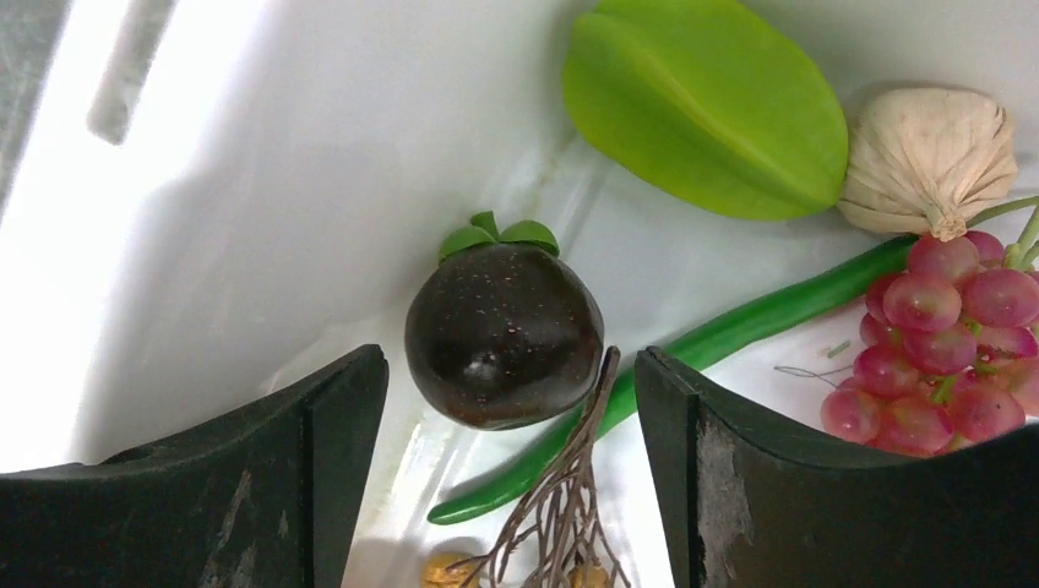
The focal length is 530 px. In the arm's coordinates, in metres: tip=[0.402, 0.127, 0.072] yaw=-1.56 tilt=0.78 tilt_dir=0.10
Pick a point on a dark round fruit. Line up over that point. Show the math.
Dark round fruit: at (502, 336)
Spot straight below the gripper: (508, 358)
Offset right in the picture ~ -0.002 m
Offset up in the picture ~ 0.007 m
Picture right, in the arm's axes = (cos(yaw), sin(yaw)) = (cos(-1.56), sin(-1.56)) = (0.011, -1.000)
Picture up, in the arm's axes = (-sin(yaw), cos(yaw)) = (1.000, 0.011)
Move = offset right * picture right + offset up * picture up = -0.002 * (0.011, -1.000) + 0.007 * (1.000, 0.011) = (0.007, 0.002) m
Goal = tip + move = (0.402, 0.127) + (0.007, 0.002) = (0.409, 0.129) m
Distance to move = sqrt(0.007**2 + 0.002**2) = 0.007 m
Lined up before the move (within 0.02 m)? 0.007 < 0.02, so yes
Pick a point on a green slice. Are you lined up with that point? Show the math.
Green slice: at (705, 104)
Spot straight below the gripper: (508, 358)
Offset right in the picture ~ 0.052 m
Offset up in the picture ~ 0.069 m
Picture right, in the arm's axes = (cos(yaw), sin(yaw)) = (cos(-1.56), sin(-1.56)) = (0.011, -1.000)
Picture up, in the arm's axes = (-sin(yaw), cos(yaw)) = (1.000, 0.011)
Move = offset right * picture right + offset up * picture up = 0.052 * (0.011, -1.000) + 0.069 * (1.000, 0.011) = (0.070, -0.051) m
Goal = tip + move = (0.402, 0.127) + (0.070, -0.051) = (0.472, 0.076) m
Distance to move = sqrt(0.070**2 + (-0.051)**2) = 0.087 m
Lined up (within 0.02 m)? 0.087 >= 0.02, so no
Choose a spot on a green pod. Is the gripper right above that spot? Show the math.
Green pod: at (734, 324)
Spot straight below the gripper: (508, 358)
Offset right in the picture ~ 0.076 m
Offset up in the picture ~ 0.003 m
Picture right, in the arm's axes = (cos(yaw), sin(yaw)) = (cos(-1.56), sin(-1.56)) = (0.011, -1.000)
Picture up, in the arm's axes = (-sin(yaw), cos(yaw)) = (1.000, 0.011)
Move = offset right * picture right + offset up * picture up = 0.076 * (0.011, -1.000) + 0.003 * (1.000, 0.011) = (0.004, -0.076) m
Goal = tip + move = (0.402, 0.127) + (0.004, -0.076) = (0.406, 0.051) m
Distance to move = sqrt(0.004**2 + (-0.076)**2) = 0.076 m
Lined up (within 0.02 m)? 0.076 >= 0.02, so no
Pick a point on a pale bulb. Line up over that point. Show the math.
Pale bulb: at (925, 159)
Spot straight below the gripper: (508, 358)
Offset right in the picture ~ 0.118 m
Offset up in the picture ~ 0.057 m
Picture right, in the arm's axes = (cos(yaw), sin(yaw)) = (cos(-1.56), sin(-1.56)) = (0.011, -1.000)
Picture up, in the arm's axes = (-sin(yaw), cos(yaw)) = (1.000, 0.011)
Move = offset right * picture right + offset up * picture up = 0.118 * (0.011, -1.000) + 0.057 * (1.000, 0.011) = (0.058, -0.117) m
Goal = tip + move = (0.402, 0.127) + (0.058, -0.117) = (0.460, 0.010) m
Distance to move = sqrt(0.058**2 + (-0.117)**2) = 0.131 m
Lined up before the move (within 0.02 m)? 0.131 >= 0.02, so no
